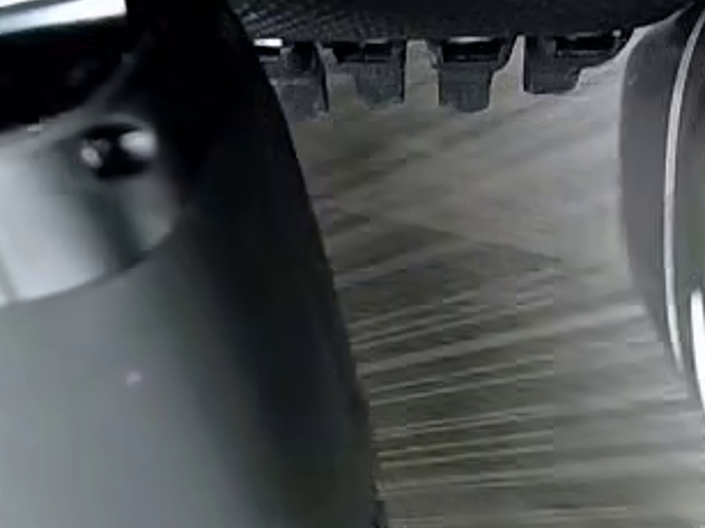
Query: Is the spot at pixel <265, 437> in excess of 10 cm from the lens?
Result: no
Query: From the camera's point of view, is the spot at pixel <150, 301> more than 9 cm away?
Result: no
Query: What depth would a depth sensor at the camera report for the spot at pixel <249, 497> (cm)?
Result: 7.2 cm
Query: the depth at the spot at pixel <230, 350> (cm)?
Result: 6.7 cm
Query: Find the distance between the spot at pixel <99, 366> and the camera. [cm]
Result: 6.3 cm
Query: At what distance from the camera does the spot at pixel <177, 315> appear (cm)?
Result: 6.3 cm
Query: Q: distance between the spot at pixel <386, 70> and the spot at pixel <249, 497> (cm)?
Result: 9.1 cm
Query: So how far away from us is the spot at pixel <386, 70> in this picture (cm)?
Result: 13.7 cm
